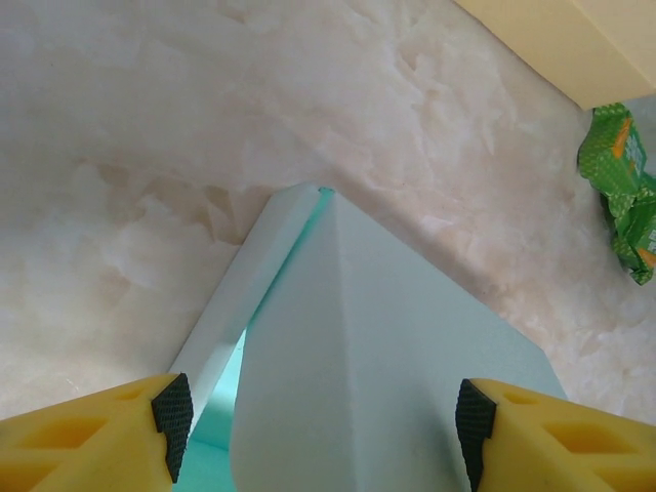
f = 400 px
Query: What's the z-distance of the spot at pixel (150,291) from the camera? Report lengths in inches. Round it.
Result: roughly 6 in
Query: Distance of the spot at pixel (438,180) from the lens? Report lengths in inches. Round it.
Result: roughly 8 in
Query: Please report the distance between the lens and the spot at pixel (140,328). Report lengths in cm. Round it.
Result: roughly 15 cm
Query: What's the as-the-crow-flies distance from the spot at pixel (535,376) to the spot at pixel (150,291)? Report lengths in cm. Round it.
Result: roughly 17 cm
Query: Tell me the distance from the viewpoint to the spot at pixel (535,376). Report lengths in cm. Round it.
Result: roughly 18 cm
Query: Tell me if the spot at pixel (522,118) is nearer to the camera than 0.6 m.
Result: yes
